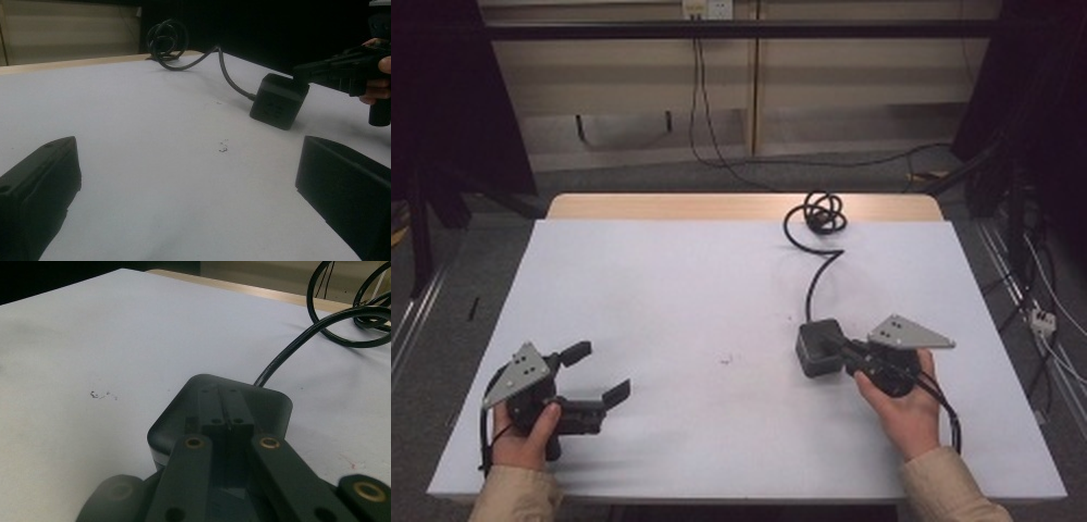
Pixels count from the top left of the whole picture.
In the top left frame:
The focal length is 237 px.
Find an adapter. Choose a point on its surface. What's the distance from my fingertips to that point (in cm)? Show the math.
Where the fingertips would meet: at (184, 146), depth ≈ 11.4 cm
Adapter: at (279, 100), depth ≈ 31.3 cm
Forward = object depth - fingertip depth = 31.3 - 11.4 = 19.9 cm
Right of the fingertips ≈ 14.4 cm
Down from the fingertips ≈ -4.8 cm
Total distance = √(forward² + right² + down²) = √(19.9² + 14.4² + (-4.8)²) = 25.0 cm
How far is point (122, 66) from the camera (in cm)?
45.1
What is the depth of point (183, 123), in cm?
30.4
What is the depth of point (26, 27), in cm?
124.0
